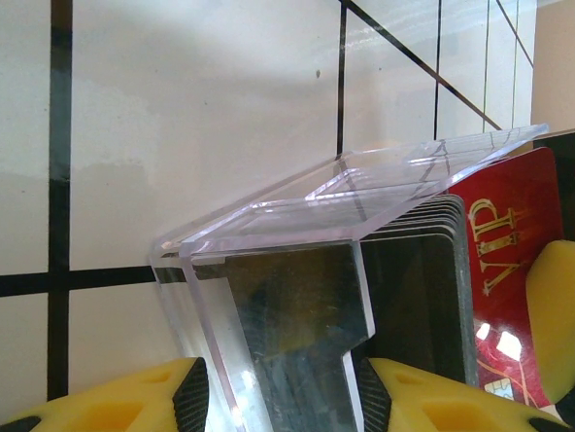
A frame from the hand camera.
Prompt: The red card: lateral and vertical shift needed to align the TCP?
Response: Right by 0.061m; up by 0.036m.

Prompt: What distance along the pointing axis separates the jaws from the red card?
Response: 0.028m.

